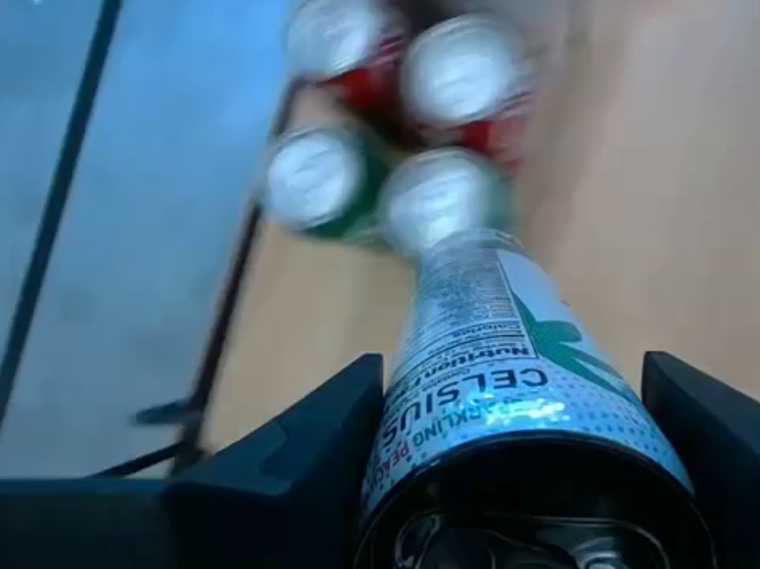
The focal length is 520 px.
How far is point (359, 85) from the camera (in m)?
0.281
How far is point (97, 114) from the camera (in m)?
1.544
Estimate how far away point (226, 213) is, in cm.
142.8
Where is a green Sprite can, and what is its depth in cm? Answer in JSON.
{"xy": [327, 167], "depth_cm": 27.5}
